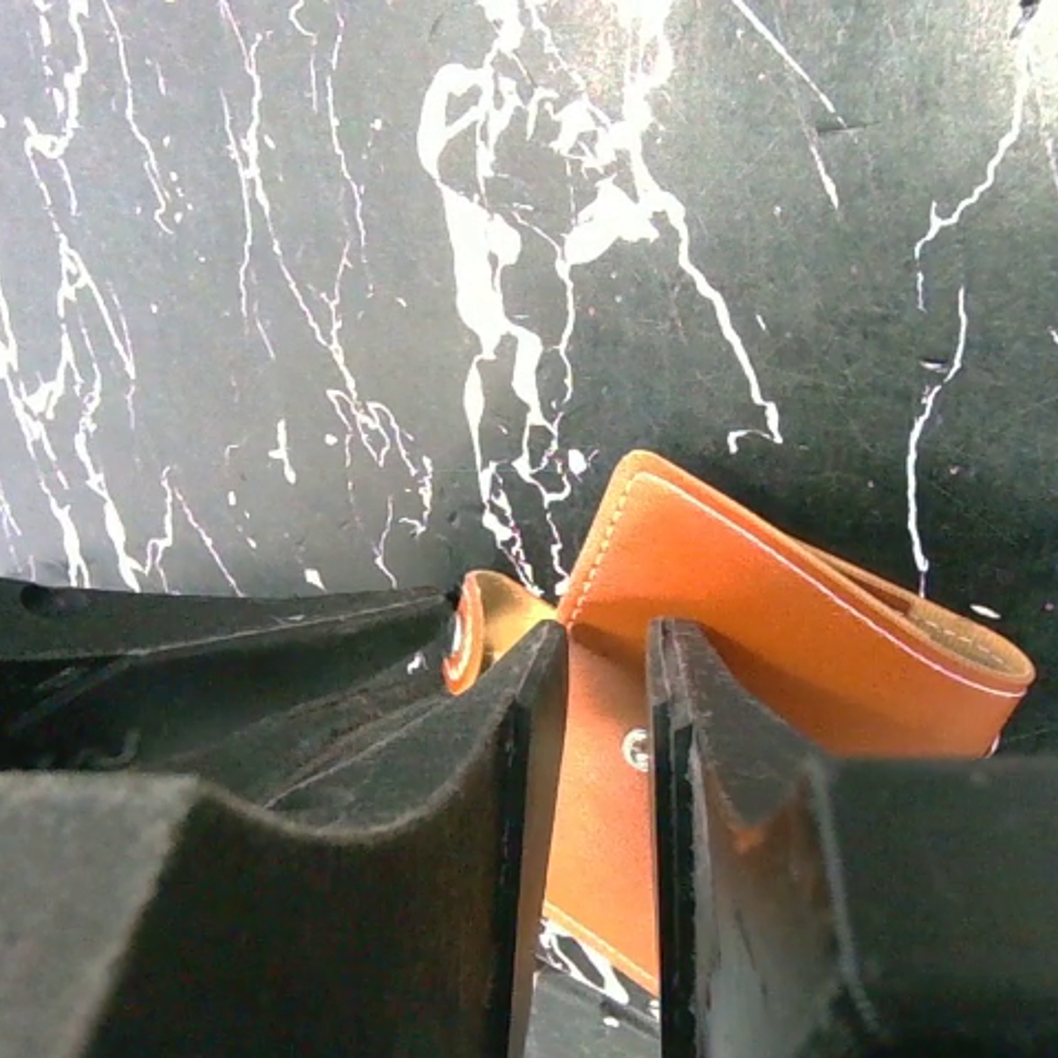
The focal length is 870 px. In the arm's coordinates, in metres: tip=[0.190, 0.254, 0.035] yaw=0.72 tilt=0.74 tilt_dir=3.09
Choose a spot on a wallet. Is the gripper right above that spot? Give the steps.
Wallet: at (880, 673)
Where the gripper would land: (618, 626)
Offset right in the picture ≈ 0.046 m
Offset up in the picture ≈ 0.004 m
Picture right, in the arm's axes = (cos(yaw), sin(yaw)) = (cos(0.72), sin(0.72)) = (0.752, 0.659)
Picture up, in the arm's axes = (-sin(yaw), cos(yaw)) = (-0.659, 0.752)
Move = offset right × picture right + offset up × picture up = 0.046 × (0.752, 0.659) + 0.004 × (-0.659, 0.752) = (0.032, 0.033) m
New position = tip + move = (0.190, 0.254) + (0.032, 0.033) = (0.222, 0.287) m
Distance to move = √(0.032² + 0.033²) = 0.046 m
Lined up (within 0.02 m)? 0.046 ≥ 0.02, so no
